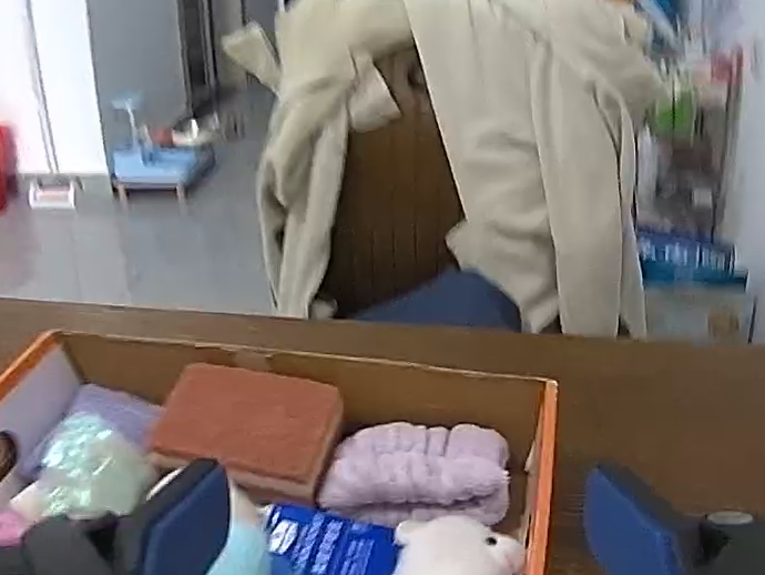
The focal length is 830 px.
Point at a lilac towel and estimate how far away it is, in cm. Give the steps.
Position in the image: (416, 471)
Opposite edges: (327, 471), (511, 475)
Apparent span = sqrt((511 - 327)^2 + (475 - 471)^2) = 184 px
Actual span ≈ 10.0 cm
Depth = focal length * actual span / apparent span = 830 * 10.0 / 184 = 45.1 cm
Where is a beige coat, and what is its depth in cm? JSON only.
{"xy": [465, 157], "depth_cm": 107.7}
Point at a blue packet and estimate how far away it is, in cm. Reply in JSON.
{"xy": [335, 552], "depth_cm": 39.5}
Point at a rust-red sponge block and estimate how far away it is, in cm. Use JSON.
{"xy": [248, 422], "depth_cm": 45.6}
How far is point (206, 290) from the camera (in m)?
2.278
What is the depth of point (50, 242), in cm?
257.9
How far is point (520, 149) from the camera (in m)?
1.057
